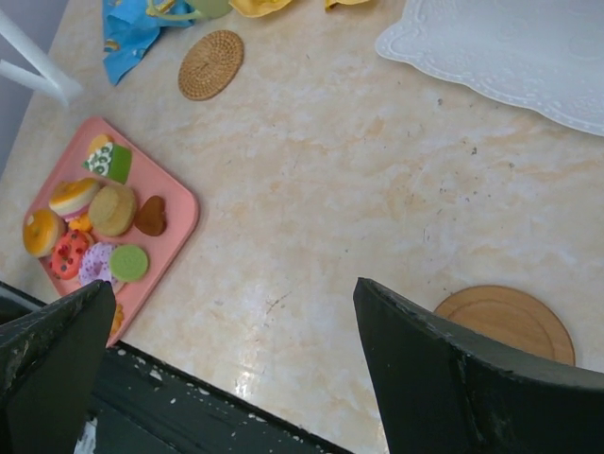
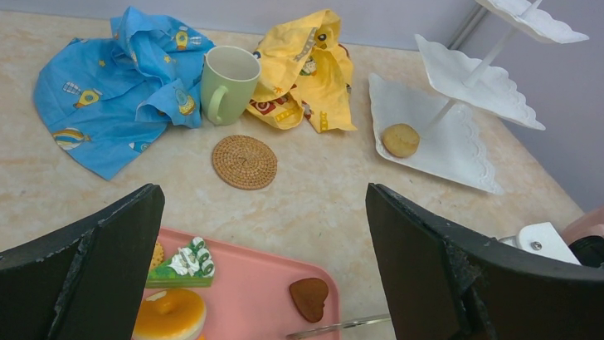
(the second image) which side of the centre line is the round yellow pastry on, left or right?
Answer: right
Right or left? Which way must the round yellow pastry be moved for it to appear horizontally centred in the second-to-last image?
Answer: right
